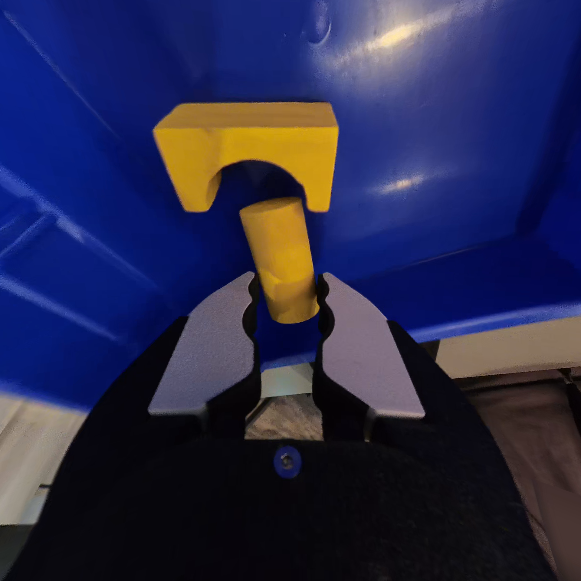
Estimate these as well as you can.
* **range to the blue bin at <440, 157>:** 4.5 in
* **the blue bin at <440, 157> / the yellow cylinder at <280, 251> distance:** 3.4 in
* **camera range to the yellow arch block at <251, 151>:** 3.2 in
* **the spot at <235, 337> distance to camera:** 3.3 in
